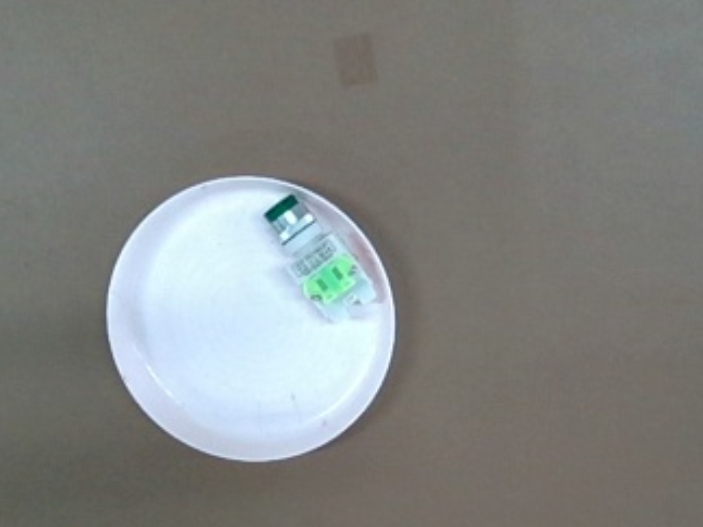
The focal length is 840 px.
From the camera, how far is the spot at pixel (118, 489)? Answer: approx. 22.8 inches
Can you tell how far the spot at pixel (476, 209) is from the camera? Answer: approx. 21.2 inches
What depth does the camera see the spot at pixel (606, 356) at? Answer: approx. 21.3 inches
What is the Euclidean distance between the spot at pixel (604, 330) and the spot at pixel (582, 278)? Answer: approx. 1.5 inches
